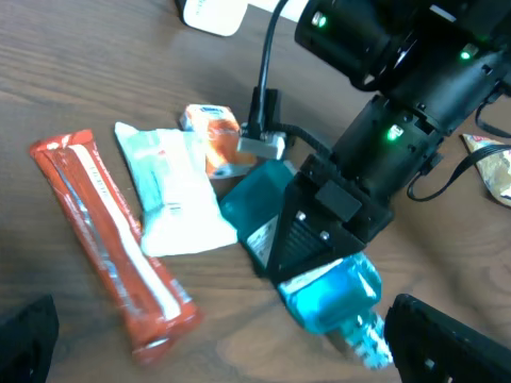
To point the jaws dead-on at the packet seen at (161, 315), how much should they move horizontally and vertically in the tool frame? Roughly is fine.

left by 4 centimeters; down by 10 centimeters

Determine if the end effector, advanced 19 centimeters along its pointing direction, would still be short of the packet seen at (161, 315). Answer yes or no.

no

